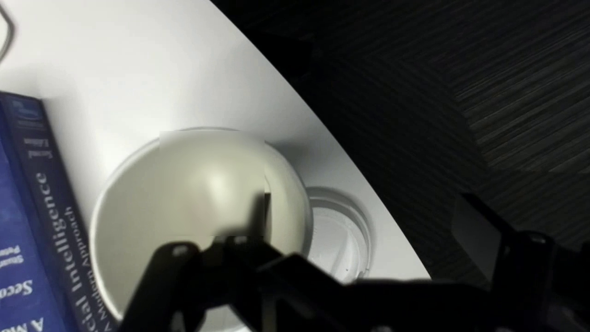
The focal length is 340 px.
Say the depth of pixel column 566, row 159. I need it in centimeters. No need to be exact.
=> 108 centimeters
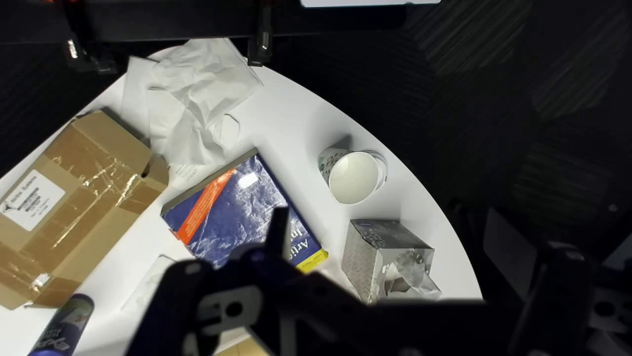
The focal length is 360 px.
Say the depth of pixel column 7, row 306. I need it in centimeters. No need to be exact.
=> 53 centimeters
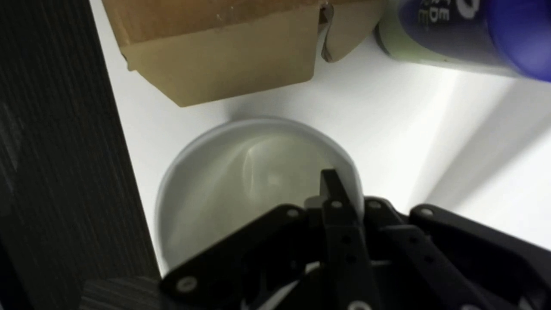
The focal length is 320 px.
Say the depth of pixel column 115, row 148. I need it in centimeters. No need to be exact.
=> 103 centimeters
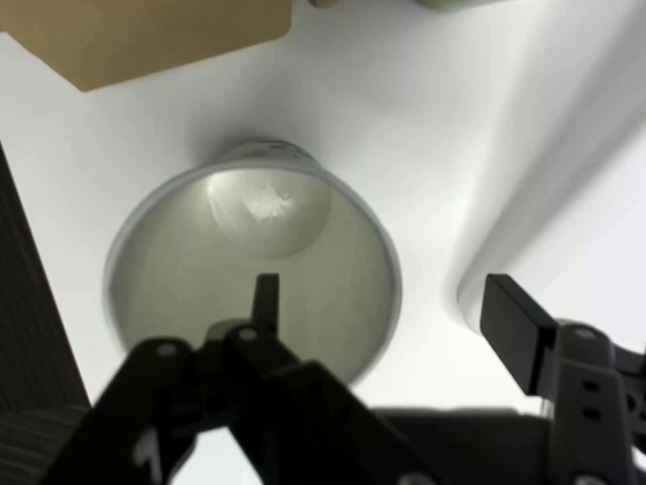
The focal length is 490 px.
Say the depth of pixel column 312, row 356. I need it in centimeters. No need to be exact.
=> 18 centimeters
